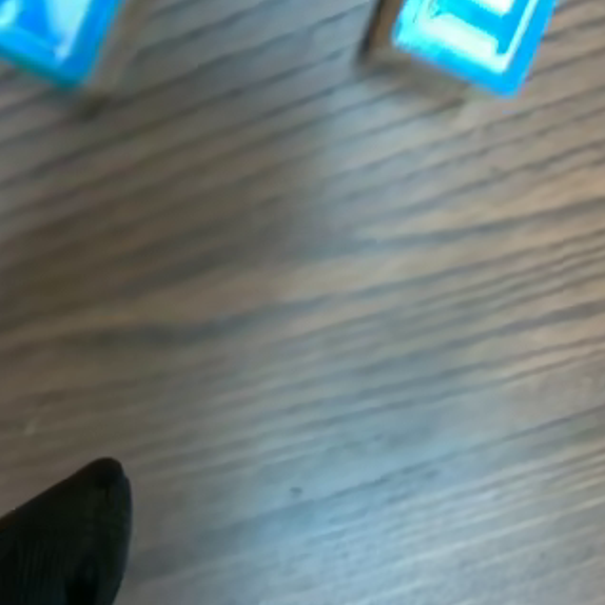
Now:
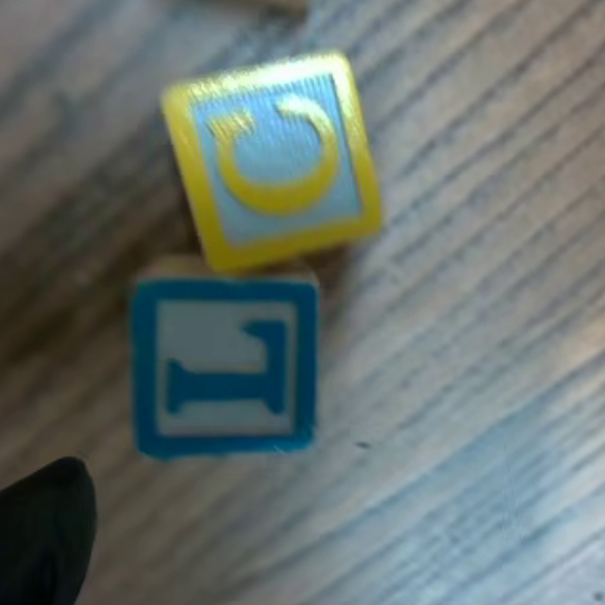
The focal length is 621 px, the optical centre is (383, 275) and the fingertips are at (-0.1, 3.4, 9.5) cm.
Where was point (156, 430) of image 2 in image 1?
[413, 25]
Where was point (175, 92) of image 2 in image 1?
out of view
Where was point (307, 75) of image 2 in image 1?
out of view
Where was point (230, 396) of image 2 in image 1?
[475, 23]
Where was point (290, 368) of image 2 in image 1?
[523, 21]
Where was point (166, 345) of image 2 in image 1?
out of view
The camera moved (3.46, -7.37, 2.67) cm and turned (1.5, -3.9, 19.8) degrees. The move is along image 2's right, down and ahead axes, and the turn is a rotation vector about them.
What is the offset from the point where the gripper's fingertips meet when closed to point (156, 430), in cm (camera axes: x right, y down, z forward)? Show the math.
Match in image 1: (413, 25)
Lens distortion: small
Without the rotation = (413, 25) rotated by (-1.5, 3.9, -19.8) degrees = (371, 41)
Disparity in y = 41 - 430 = -389 px
Pixels from centre = 41 - 275 = -234 px
Depth = (focal length * move down - pixels from centre * move ahead) / disparity = (621 * (-7.37) - (-234) * 2.67) / (-389) = (-4576.77 - (-624.78)) / (-389) = -3951.99 / (-389) = 10.2 cm
Right of the camera = (x - centre x) * depth / focal length = (156 - 383) * 10.2 / 621 = -3.7 cm
Down from the camera = (y - centre y) * depth / focal length = (430 - 275) * 10.2 / 621 = 2.5 cm
From the fingertips = (right, down, depth) - fingertips = (-3.7, 2.5, 10.2) - (-0.1, 3.4, 9.5) = (-3.6, -0.9, 0.7) cm
Between the fingers? maybe
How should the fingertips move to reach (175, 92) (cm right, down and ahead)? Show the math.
Match in image 1: out of view, so can't triangulate
Depth: about 9.4 cm
Right of the camera = (x - centre x) * depth / focal length = (175 - 383) * 9.4 / 621 = -3.1 cm
Down from the camera = (y - centre y) * depth / focal length = (92 - 275) * 9.4 / 621 = -2.8 cm
From the fingertips = (right, down, depth) - fingertips = (-3.1, -2.8, 9.4) - (-0.1, 3.4, 9.5) = (-3.0, -6.2, -0.1) cm
Between the fingers? no
